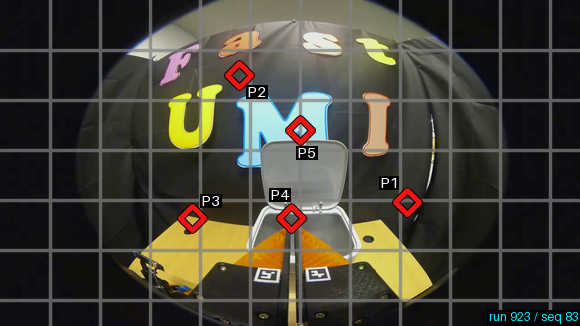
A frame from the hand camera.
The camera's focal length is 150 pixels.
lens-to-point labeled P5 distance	47.0 cm
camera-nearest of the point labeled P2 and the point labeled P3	the point labeled P2
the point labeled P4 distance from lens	36.1 cm
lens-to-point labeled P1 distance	55.8 cm
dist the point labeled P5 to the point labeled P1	69.0 cm
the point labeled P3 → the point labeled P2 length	85.4 cm
